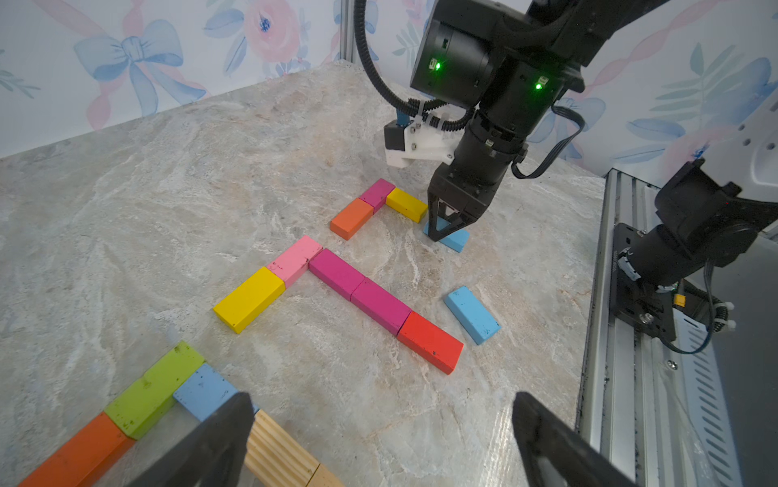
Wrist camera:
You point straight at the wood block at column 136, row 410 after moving 18.2 cm left and 10.2 cm down.
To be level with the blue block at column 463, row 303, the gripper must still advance 18.0 cm.
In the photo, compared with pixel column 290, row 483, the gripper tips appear higher.
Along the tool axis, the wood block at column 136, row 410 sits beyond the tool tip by 6.6 cm.
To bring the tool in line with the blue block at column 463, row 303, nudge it right.
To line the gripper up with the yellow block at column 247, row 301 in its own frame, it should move 13.2 cm left and 7.5 cm down.
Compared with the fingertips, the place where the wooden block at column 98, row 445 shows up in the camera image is lower.
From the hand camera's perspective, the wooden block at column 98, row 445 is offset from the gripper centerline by 10.8 cm down.
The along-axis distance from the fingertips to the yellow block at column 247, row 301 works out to 15.1 cm.
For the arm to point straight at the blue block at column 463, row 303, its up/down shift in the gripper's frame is 10.0 cm down.
